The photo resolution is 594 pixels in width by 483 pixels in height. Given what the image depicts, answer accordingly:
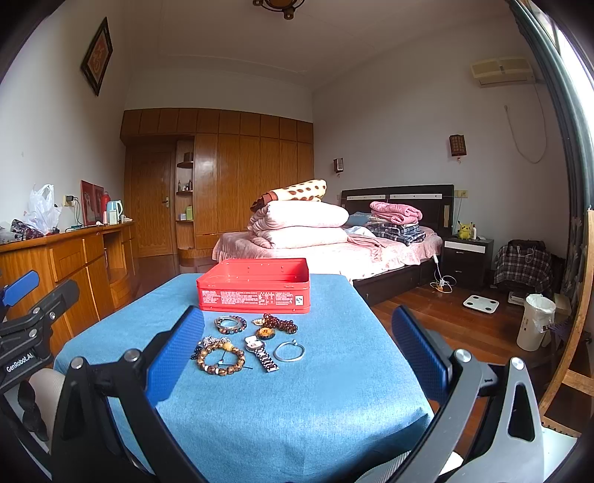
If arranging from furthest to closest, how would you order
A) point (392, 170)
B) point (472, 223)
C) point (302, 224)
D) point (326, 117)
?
point (326, 117), point (392, 170), point (472, 223), point (302, 224)

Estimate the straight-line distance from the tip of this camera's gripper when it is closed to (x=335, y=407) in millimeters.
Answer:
172

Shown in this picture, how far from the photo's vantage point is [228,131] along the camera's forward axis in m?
3.427

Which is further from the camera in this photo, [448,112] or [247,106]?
[247,106]

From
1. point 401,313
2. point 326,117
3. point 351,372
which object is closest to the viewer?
point 401,313

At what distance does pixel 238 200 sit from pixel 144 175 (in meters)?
1.859

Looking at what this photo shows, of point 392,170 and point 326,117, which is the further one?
point 326,117

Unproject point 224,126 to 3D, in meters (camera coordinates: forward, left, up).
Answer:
(3.381, 1.246, 1.989)

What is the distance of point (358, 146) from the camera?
10.765 ft

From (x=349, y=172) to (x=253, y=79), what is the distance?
2563mm

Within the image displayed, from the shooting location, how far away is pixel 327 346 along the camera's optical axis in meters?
0.332

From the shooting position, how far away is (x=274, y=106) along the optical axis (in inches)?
147.65

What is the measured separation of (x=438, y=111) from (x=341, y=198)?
2135 millimetres

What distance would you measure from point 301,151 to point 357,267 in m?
3.329

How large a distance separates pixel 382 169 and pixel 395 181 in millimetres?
301

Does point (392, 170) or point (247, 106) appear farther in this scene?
point (247, 106)

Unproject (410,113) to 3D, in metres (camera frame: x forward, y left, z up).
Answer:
(2.377, -1.484, 1.719)

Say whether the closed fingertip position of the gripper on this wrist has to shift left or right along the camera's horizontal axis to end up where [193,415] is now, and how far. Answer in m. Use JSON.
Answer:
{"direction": "left", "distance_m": 0.117}

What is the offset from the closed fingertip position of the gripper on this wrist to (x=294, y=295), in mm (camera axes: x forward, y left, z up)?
(325, 7, -68)

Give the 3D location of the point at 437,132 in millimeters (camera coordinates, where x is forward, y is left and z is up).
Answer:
(2116, -1668, 1337)

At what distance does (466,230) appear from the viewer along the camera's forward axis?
1745mm

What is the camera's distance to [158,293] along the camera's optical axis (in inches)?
21.35

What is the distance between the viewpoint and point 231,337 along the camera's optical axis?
1.182 ft

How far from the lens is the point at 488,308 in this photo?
1.243 metres

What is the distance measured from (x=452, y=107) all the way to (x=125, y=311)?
3.168 m

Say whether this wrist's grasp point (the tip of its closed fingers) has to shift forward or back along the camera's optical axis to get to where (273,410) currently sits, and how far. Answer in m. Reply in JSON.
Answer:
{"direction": "forward", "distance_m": 0.076}

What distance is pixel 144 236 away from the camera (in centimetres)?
343.4
